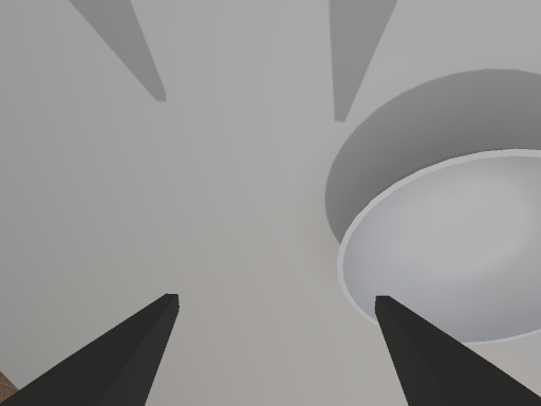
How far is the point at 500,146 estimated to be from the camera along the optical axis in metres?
0.162

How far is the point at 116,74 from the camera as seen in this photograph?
0.553 feet

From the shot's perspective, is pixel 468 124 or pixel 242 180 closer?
pixel 468 124

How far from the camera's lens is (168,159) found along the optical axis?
0.194 metres

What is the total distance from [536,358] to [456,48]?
0.246 metres

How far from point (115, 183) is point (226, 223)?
0.074 metres

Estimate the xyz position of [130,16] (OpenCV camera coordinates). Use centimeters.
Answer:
(-6.4, -8.5, 15.2)

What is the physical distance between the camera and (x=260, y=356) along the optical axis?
30.7 cm

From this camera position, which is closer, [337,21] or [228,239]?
[337,21]

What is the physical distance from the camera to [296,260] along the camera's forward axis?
0.746ft

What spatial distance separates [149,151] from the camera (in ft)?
0.633

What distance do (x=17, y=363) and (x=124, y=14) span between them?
0.436m

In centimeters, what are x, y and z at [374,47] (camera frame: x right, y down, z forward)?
(4.5, -6.8, 14.4)

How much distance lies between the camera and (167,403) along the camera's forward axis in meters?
0.399

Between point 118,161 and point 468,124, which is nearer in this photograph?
point 468,124

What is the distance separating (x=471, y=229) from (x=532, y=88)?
3.06 inches

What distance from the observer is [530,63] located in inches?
5.49
